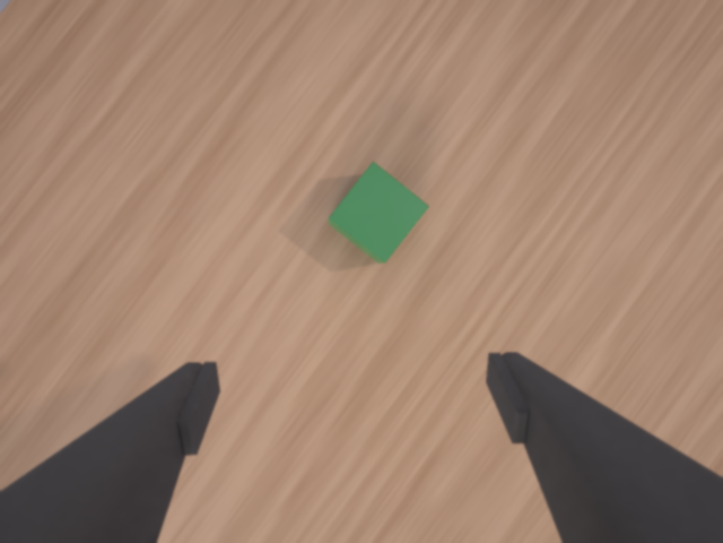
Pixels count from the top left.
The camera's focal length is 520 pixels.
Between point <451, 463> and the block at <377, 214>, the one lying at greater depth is point <451, 463>.
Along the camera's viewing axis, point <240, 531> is 22.4cm out.
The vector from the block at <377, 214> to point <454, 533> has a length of 14.4cm.
